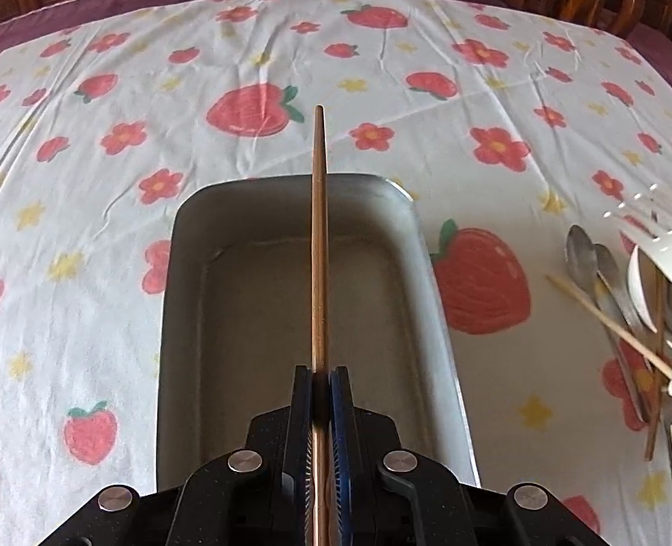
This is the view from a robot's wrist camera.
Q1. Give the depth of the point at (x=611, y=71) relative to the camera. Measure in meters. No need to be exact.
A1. Approximately 0.45 m

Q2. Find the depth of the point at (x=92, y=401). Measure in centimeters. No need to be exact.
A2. Approximately 20 cm

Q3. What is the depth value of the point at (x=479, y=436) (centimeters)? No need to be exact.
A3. Approximately 20 cm

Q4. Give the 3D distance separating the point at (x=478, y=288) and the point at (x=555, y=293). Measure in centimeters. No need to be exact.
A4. Approximately 6 cm

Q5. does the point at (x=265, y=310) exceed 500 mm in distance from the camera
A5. No

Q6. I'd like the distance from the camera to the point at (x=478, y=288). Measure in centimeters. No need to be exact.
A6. Approximately 25 cm

